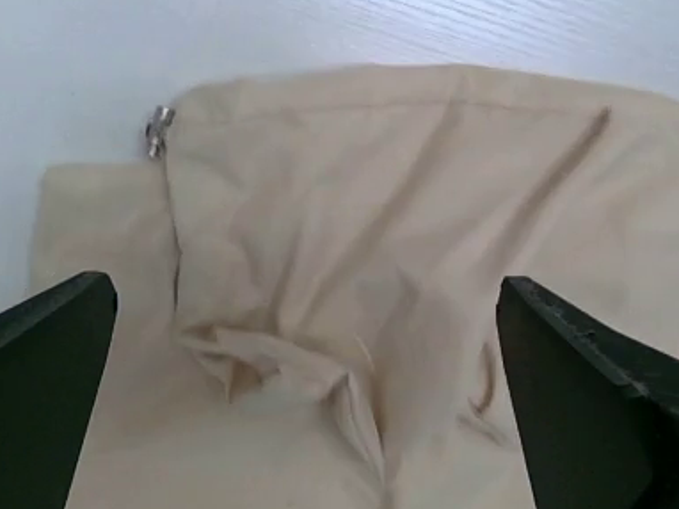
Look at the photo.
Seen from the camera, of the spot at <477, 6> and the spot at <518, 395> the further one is the spot at <477, 6>.
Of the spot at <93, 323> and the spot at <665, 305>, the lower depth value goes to the spot at <93, 323>.
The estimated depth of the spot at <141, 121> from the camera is thirteen inches.
